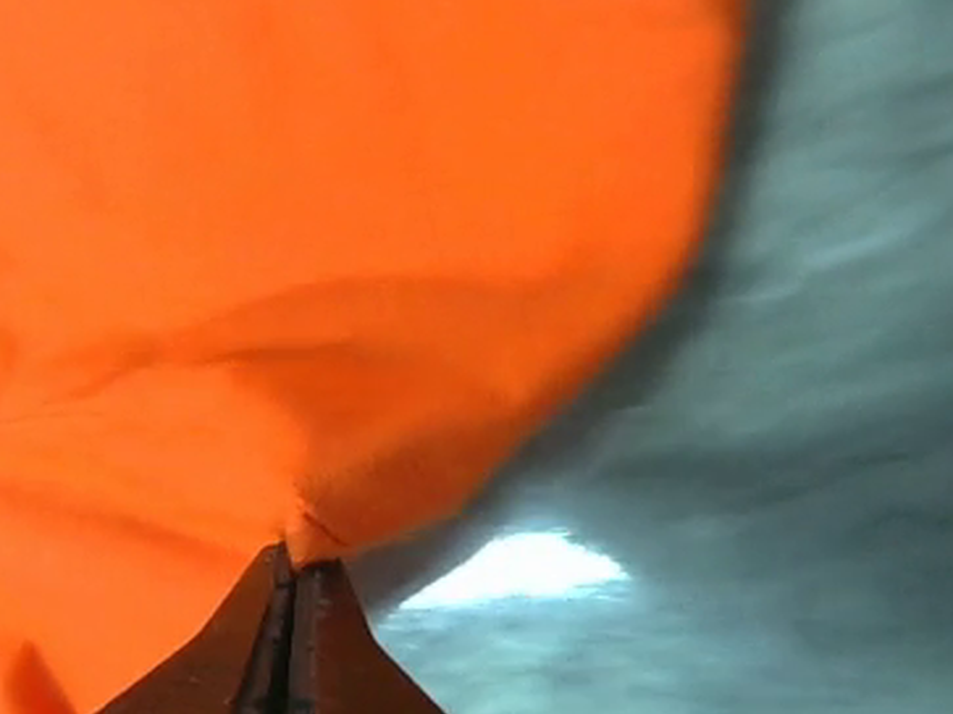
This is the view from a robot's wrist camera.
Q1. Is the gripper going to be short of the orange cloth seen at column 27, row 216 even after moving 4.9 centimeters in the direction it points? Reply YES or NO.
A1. YES

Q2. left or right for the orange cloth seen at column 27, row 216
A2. left

